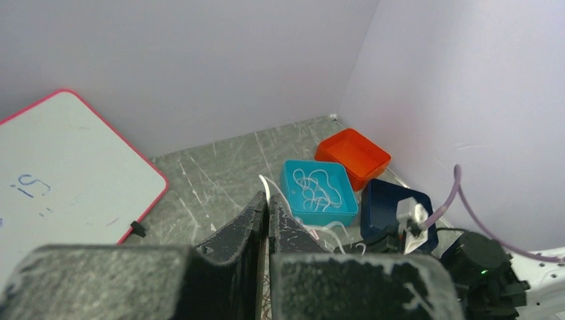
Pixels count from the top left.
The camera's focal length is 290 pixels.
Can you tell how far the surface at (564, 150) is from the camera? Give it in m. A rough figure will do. 0.63
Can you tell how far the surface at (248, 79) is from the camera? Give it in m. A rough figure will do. 0.82
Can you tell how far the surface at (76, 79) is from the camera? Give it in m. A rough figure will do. 0.59
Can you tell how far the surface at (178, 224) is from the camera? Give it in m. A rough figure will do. 0.68
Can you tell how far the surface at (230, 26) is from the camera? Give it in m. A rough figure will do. 0.69
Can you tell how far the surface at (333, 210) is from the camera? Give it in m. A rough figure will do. 0.79
